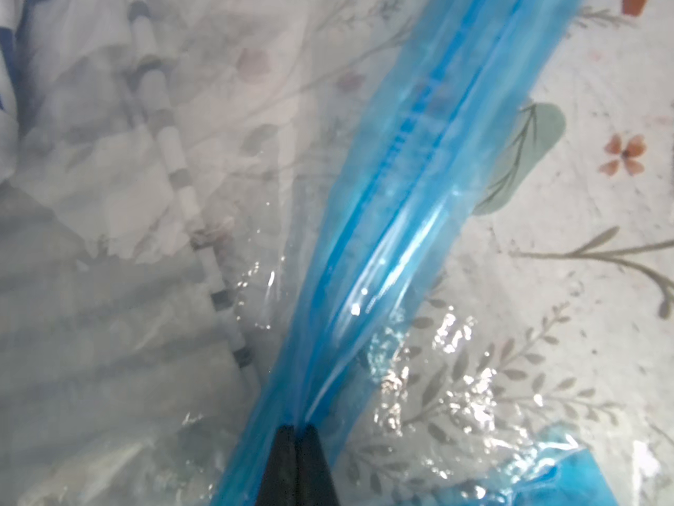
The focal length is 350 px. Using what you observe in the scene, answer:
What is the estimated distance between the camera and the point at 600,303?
0.102 metres

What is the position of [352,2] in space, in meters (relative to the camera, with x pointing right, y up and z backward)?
(0.004, 0.070, -0.105)

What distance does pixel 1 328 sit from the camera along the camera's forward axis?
108 millimetres

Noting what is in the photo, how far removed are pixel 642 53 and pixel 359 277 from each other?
91 mm

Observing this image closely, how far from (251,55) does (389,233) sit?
6.8 cm

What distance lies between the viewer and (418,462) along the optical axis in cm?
10.5

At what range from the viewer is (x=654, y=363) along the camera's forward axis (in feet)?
0.332

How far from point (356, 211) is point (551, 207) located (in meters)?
0.052

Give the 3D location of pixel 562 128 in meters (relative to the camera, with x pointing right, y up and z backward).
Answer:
(0.060, 0.031, -0.102)

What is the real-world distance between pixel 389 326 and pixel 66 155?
11.6cm

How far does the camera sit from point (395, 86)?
10.4 cm

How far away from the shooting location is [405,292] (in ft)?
0.342

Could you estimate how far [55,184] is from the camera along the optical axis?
0.106 m

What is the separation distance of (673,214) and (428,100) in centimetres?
6.7

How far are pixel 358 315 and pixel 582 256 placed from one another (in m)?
0.061

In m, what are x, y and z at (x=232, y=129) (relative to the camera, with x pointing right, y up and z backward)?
(-0.033, 0.037, -0.108)

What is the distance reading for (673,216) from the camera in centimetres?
10.0

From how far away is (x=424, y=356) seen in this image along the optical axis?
105 millimetres
